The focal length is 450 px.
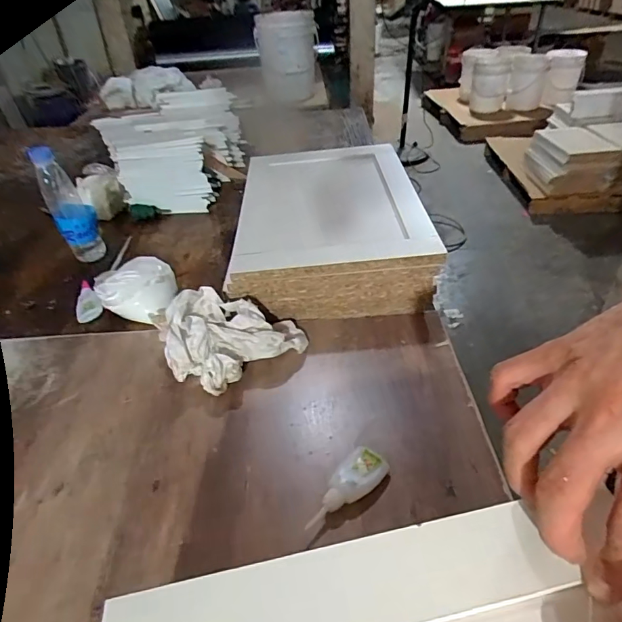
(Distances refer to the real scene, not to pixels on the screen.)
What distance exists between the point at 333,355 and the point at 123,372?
270mm

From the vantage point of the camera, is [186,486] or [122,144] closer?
[186,486]

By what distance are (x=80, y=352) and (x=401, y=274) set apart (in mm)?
442

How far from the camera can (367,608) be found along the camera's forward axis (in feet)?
0.739

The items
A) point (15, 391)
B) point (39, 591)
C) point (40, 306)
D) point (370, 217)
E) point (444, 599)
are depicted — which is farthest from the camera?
point (370, 217)

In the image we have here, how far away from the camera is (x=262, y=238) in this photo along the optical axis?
930 millimetres

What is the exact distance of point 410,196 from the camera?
1001 mm

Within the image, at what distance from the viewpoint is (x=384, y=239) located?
103.8 cm

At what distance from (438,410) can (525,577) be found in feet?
0.891

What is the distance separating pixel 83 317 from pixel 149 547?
38.4cm

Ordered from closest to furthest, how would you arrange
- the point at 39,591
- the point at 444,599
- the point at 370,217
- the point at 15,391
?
the point at 444,599
the point at 39,591
the point at 15,391
the point at 370,217

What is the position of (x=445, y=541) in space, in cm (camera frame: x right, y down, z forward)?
(7.3, 12.6, 24.6)

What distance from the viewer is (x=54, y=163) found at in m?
0.675

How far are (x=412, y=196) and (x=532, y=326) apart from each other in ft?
4.660

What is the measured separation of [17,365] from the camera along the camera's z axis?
59.7 cm

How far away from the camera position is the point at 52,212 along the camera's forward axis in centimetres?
71.1

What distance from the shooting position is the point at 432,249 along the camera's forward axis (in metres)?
1.069

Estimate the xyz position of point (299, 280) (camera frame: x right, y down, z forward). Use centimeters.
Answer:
(-1.5, -4.0, 59.2)

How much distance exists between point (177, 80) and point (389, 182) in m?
1.402

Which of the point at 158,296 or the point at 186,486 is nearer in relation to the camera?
the point at 186,486

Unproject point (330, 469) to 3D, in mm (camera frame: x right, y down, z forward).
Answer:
(20, 162, 461)

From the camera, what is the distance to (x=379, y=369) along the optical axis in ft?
1.833

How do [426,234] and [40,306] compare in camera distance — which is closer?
[40,306]
